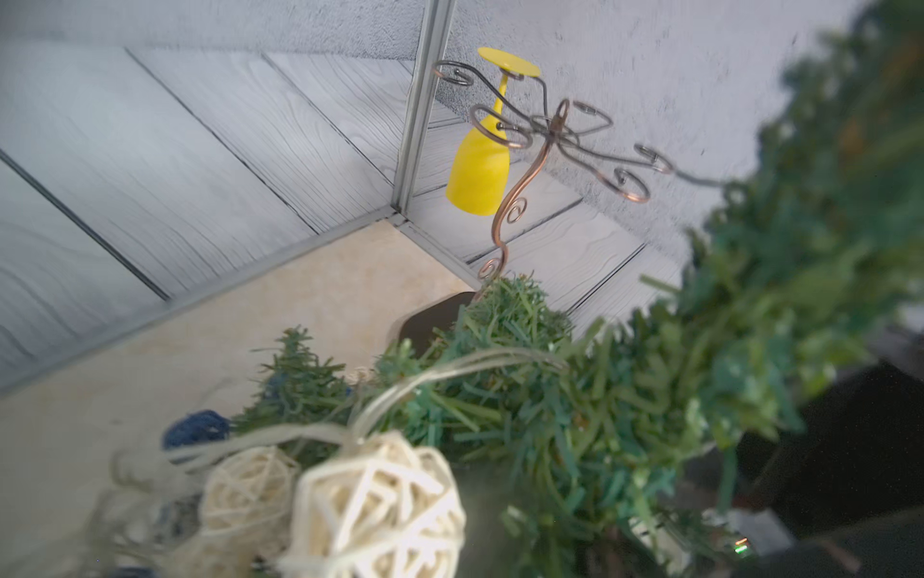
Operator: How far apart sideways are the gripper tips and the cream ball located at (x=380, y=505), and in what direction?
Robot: Left by 1.8 cm
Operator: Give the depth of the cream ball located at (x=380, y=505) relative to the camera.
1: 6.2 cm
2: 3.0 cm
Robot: 1: 6.2 cm
